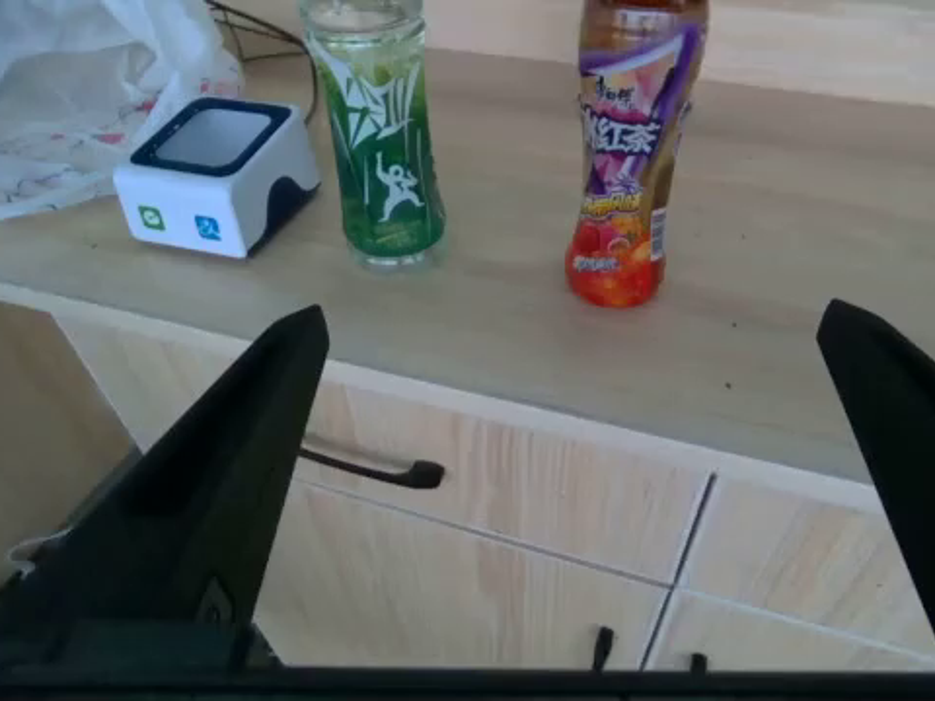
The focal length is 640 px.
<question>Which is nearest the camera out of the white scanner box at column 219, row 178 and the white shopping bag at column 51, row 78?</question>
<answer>the white scanner box</answer>
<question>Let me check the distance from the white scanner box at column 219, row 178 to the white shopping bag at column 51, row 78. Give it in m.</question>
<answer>0.398 m</answer>
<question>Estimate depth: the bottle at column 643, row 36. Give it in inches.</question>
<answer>11.2 in</answer>
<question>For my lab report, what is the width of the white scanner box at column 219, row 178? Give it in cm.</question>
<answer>14.1 cm</answer>
